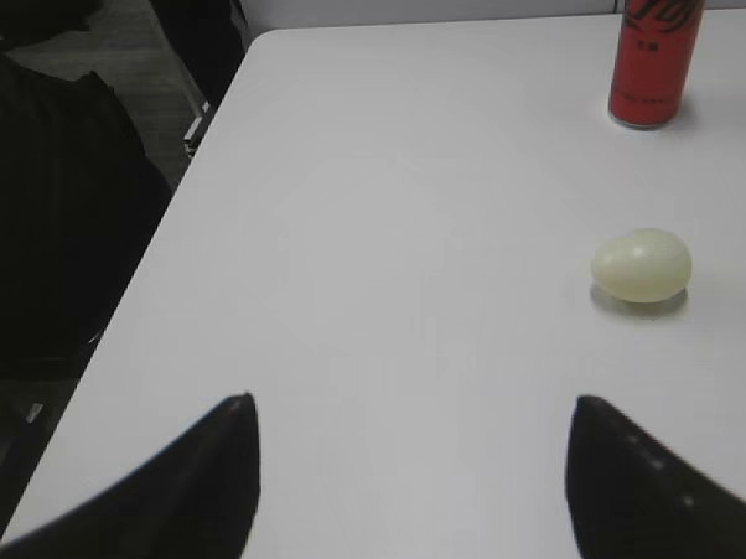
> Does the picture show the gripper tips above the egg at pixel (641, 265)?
No.
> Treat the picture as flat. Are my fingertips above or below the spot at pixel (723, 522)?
The fingertips appear above the spot at pixel (723, 522) in the picture.
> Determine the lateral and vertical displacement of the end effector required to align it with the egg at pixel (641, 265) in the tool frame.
Move the gripper 136 mm to the right and 44 mm down.
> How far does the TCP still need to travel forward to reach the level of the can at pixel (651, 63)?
I'd say 369 mm.
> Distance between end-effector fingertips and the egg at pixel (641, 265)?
I estimate 271 mm.
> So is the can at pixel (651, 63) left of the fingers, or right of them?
Easy: right.
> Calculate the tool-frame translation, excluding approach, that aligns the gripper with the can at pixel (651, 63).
The in-plane displacement from the gripper axis to the can at pixel (651, 63) amounts to 177 mm to the right and 60 mm up.
